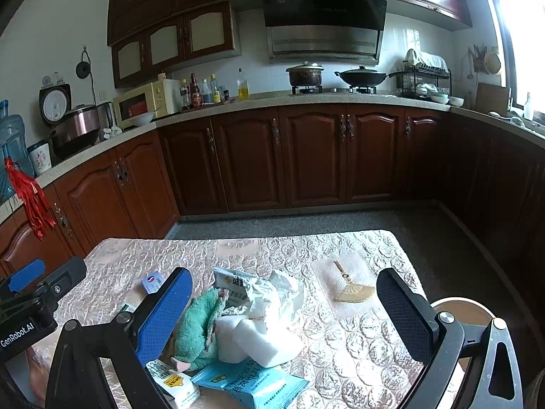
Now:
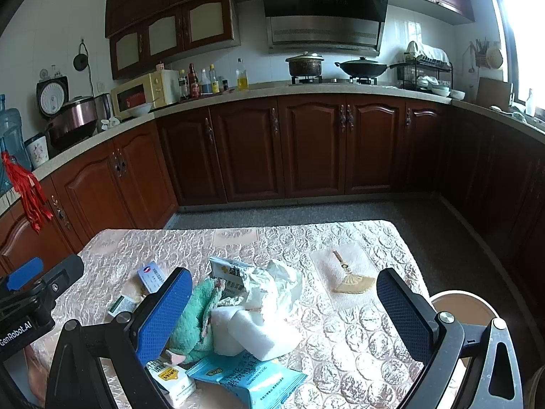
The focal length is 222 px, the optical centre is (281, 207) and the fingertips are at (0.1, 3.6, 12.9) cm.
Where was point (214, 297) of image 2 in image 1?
[218, 306]
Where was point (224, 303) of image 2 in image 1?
[228, 312]
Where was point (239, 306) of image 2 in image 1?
[242, 315]
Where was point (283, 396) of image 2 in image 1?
[286, 401]
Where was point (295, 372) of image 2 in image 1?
[298, 378]
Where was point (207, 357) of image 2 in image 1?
[212, 364]
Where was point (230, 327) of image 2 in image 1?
[234, 335]
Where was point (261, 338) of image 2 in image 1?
[264, 345]
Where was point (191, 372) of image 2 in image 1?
[196, 379]
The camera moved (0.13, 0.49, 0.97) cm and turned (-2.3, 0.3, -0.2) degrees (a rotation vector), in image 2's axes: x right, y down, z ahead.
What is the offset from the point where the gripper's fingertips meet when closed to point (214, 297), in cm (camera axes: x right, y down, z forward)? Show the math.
In image 1: (218, 306)
Lens distortion: too large to triangulate
Depth ≈ 26.3 cm
Right of the camera ≈ -8.6 cm
Down from the camera ≈ 11.7 cm
From the fingertips = (right, down, depth) - fingertips = (-8.6, 11.7, 26.3) - (0.1, 3.6, 12.9) = (-8.7, 8.1, 13.4) cm
Between the fingers? no
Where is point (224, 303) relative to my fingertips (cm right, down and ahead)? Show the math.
In image 1: (228, 312)
Lens distortion: too large to triangulate
Depth ≈ 25.9 cm
Right of the camera ≈ -7.2 cm
Down from the camera ≈ 12.3 cm
From the fingertips = (right, down, depth) - fingertips = (-7.2, 12.3, 25.9) - (0.1, 3.6, 12.9) = (-7.3, 8.7, 13.0) cm
Between the fingers? no
